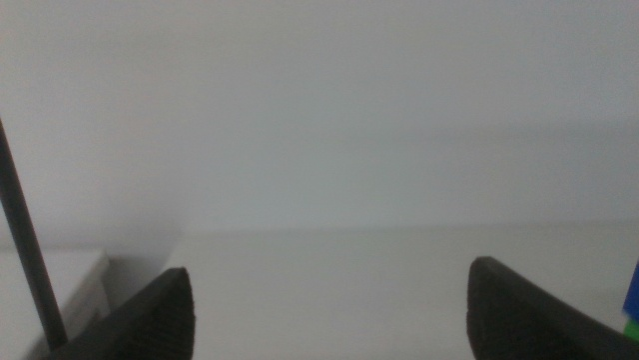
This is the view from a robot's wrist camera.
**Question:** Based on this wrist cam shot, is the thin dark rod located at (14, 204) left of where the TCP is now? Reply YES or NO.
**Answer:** YES

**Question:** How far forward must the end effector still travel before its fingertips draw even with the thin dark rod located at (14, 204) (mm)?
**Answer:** Roughly 311 millimetres.

